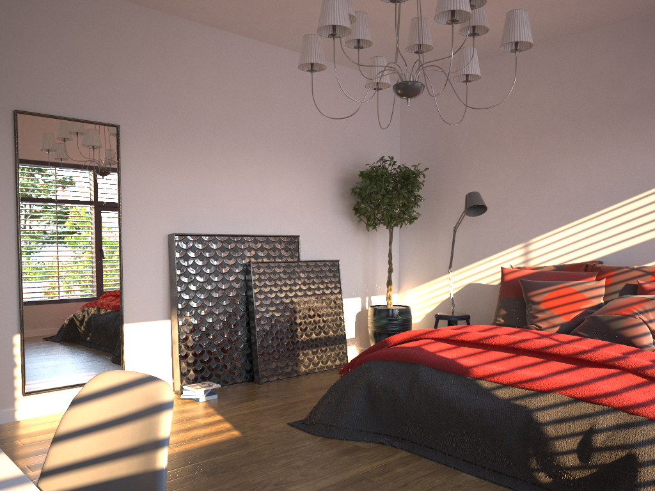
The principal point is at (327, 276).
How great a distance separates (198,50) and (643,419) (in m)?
3.97

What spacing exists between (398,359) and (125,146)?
2.50 metres

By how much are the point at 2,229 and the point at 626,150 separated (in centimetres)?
458

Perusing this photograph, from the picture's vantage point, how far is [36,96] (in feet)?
12.2

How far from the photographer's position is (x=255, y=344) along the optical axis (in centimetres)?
470

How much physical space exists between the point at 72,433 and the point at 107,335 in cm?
304

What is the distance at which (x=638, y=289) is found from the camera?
3998 mm

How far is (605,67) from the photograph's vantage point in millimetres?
4573

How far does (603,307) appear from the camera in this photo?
12.4 feet

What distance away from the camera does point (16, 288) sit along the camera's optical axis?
12.1ft

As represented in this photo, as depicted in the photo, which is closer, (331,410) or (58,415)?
(331,410)

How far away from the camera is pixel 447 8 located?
241cm

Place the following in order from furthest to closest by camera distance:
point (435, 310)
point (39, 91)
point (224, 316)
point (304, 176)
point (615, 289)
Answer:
point (435, 310), point (304, 176), point (224, 316), point (615, 289), point (39, 91)

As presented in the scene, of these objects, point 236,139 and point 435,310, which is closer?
point 236,139

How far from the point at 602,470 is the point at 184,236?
3.23m

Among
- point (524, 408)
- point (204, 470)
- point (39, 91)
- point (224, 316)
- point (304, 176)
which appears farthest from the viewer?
point (304, 176)

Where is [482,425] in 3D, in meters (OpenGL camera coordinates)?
(0.77, -0.74, -2.80)

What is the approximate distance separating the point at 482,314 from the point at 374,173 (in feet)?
5.64

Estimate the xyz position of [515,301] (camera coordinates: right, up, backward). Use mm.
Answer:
(1474, -195, -4446)

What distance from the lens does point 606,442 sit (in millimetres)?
2385

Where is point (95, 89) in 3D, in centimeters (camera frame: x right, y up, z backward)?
(-163, 131, -397)

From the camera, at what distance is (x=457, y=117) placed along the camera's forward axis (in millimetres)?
5627
